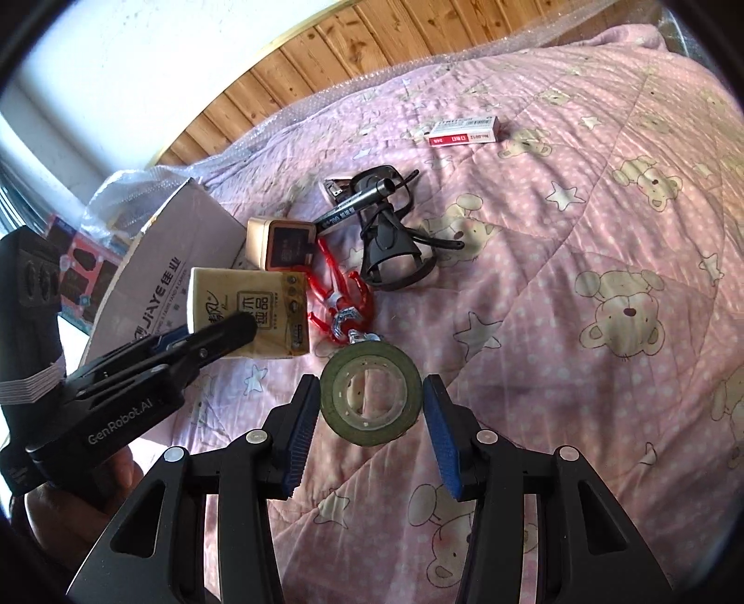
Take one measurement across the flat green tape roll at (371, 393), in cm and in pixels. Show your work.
Actual size ≈ 4.6 cm
Edge pixels: (347, 346), (394, 440)
Size in pixels = √((394 - 347)² + (440 - 346)²) = 105 px
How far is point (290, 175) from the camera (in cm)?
40.8
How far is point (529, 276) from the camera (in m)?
0.143
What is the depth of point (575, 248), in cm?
13.5
